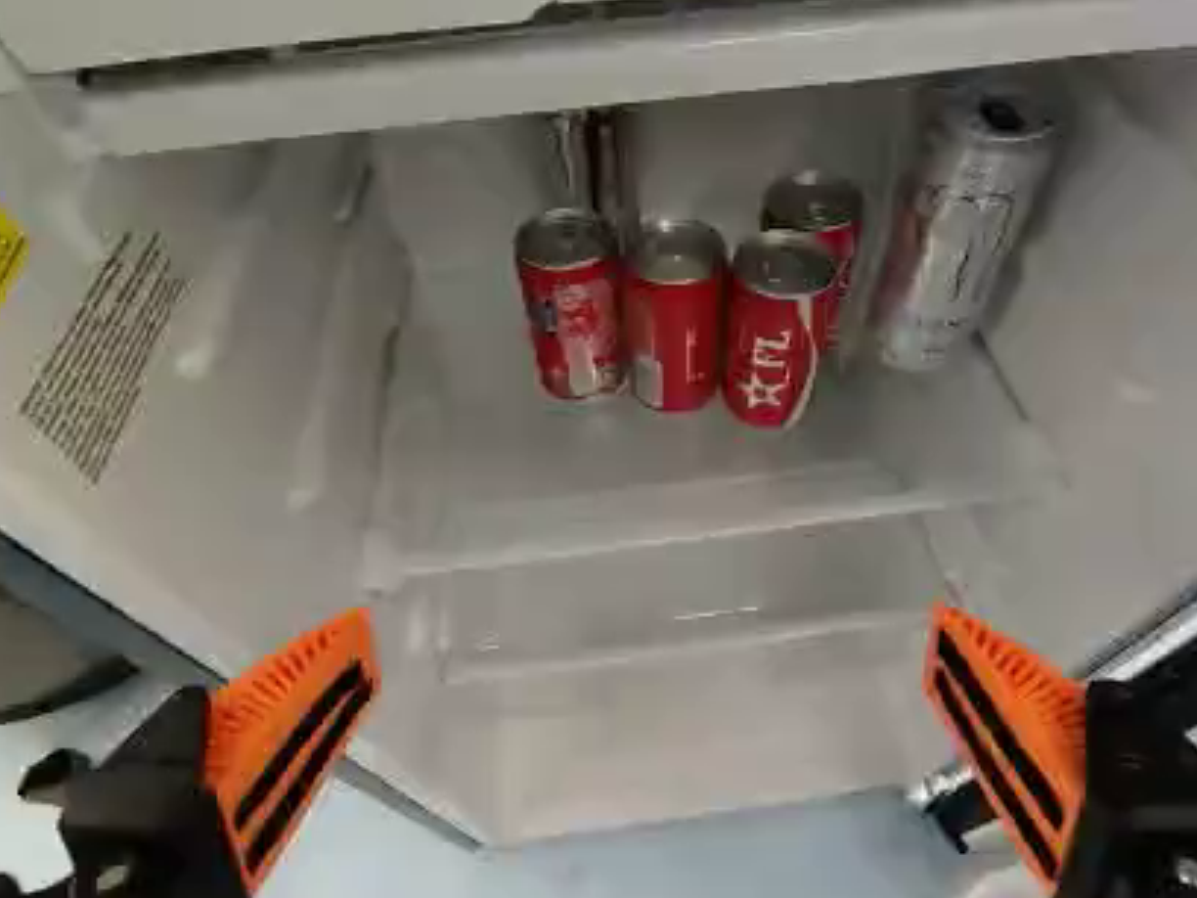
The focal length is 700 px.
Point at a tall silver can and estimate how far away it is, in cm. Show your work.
Position in the image: (960, 236)
Endpoints: (905, 205), (1013, 251)
Size in the image = √((1013 - 905)² + (251 - 205)²) = 117 px
Real size ≈ 6.2 cm
Depth = focal length · real size / size in the image = 700 · 6.2 / 117 = 37.1 cm
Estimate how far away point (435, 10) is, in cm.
17.0
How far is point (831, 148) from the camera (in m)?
0.498
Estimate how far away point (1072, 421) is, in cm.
38.0
